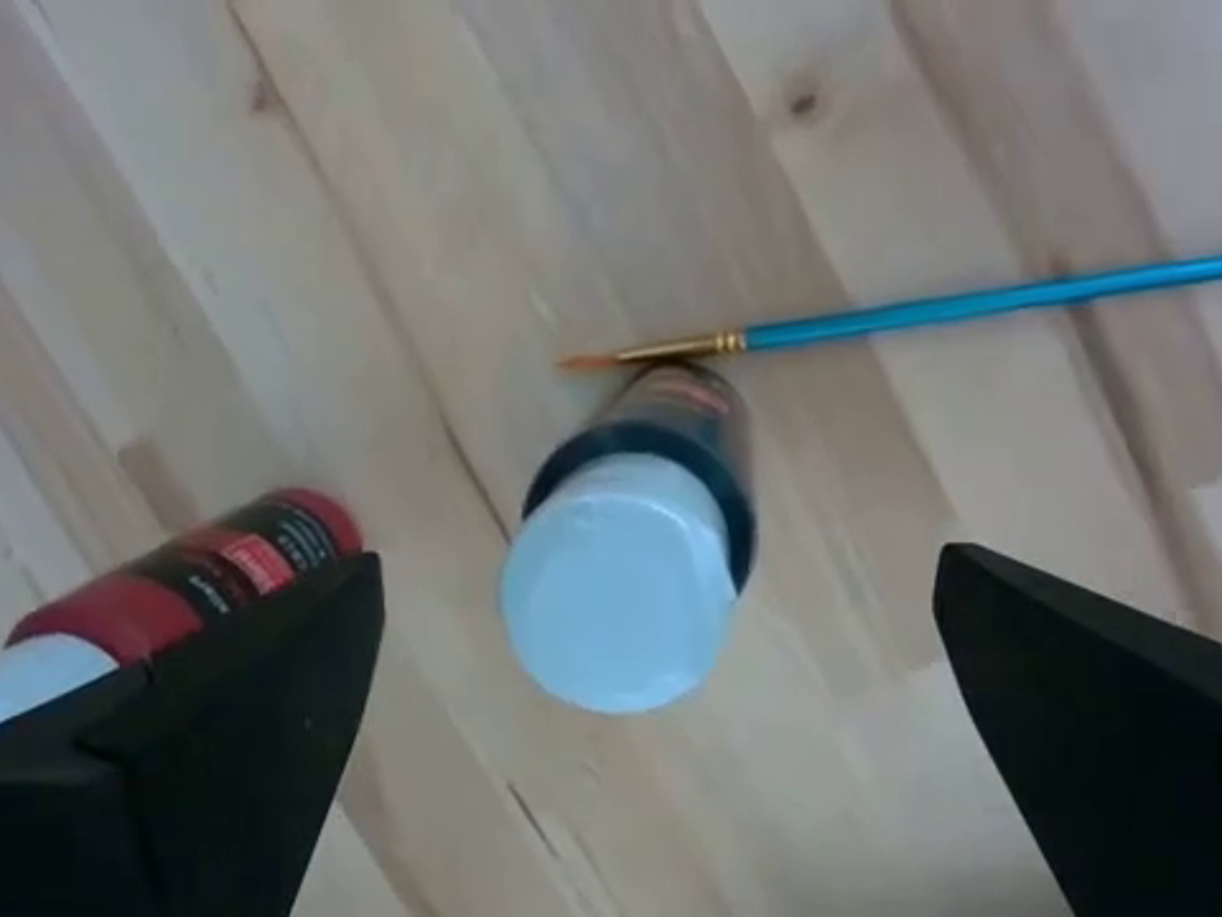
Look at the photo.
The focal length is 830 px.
Say the depth of the blue-handled brush at 938,309. Roughly is fine.
The depth is 17 cm.

Am I right that the white cap at 619,587 is wider than 1 cm?
Yes.

Depth to the white cap at 619,587, please. Roughly is fine.
9 cm or so.

